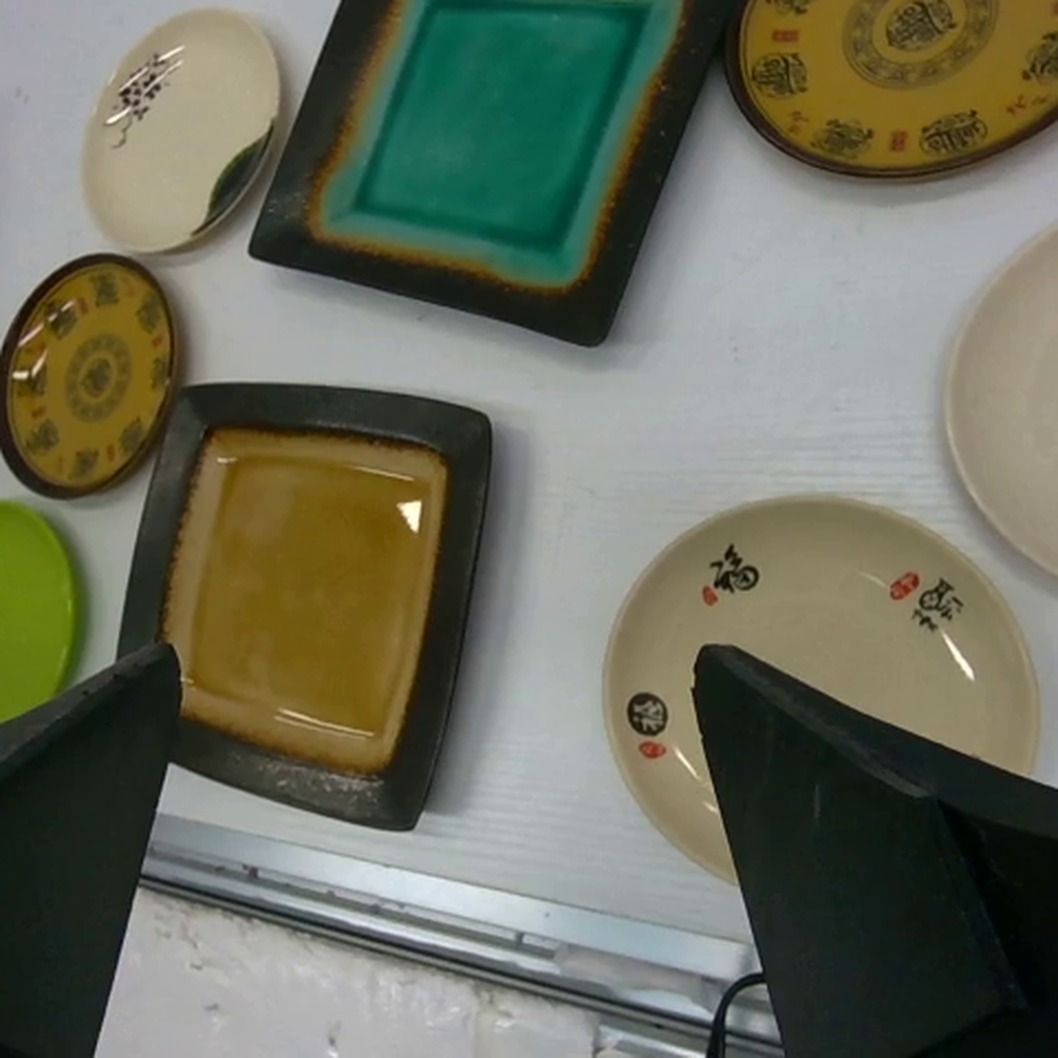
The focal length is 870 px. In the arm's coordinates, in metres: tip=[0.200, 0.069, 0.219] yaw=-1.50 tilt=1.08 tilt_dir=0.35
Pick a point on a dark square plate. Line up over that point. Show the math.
Dark square plate: at (258, 552)
Spot straight below the gripper: (688, 676)
Error right in the image: about -0.213 m
Error up in the image: about 0.065 m
Image right, in the arm's axes = (cos(yaw), sin(yaw)) = (cos(-1.50), sin(-1.50)) = (0.071, -0.997)
Image up, in the arm's axes = (-sin(yaw), cos(yaw)) = (0.997, 0.071)
Move = error right * image right + error up * image up = -0.213 * (0.071, -0.997) + 0.065 * (0.997, 0.071) = (0.050, 0.217) m
Target = tip + move = (0.200, 0.069) + (0.050, 0.217) = (0.250, 0.286) m
Length of the move = sqrt(0.050^2 + 0.217^2) = 0.223 m
Already lined up (within 0.02 m)? 0.223 >= 0.02, so no
